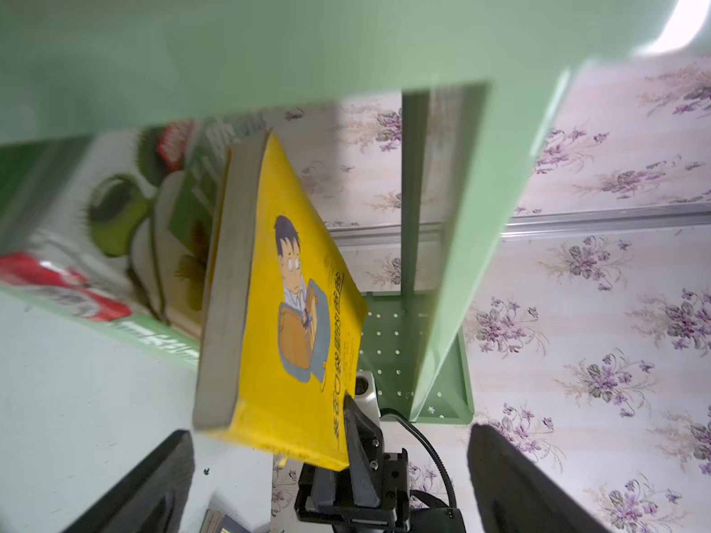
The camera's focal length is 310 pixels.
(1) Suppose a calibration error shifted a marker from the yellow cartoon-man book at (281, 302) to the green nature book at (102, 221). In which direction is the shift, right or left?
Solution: left
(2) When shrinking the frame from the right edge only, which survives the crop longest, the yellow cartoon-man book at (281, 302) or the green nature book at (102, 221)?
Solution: the green nature book
